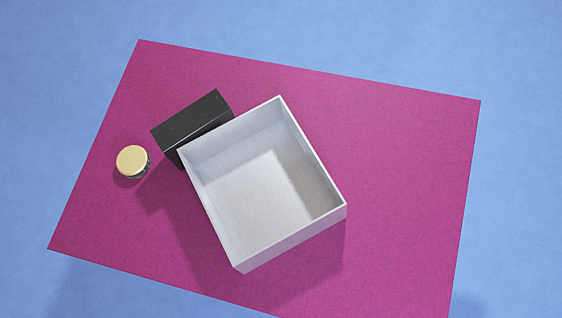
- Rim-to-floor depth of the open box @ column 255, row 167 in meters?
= 0.121
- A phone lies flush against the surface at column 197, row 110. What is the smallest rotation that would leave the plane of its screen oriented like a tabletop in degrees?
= 0
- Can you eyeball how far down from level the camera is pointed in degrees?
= 68
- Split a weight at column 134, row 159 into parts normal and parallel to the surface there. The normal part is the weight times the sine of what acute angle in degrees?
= 90
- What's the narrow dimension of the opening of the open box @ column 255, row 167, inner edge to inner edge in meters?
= 0.271
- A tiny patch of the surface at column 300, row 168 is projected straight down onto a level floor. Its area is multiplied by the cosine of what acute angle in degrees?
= 0
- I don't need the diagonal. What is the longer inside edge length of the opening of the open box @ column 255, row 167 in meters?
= 0.305
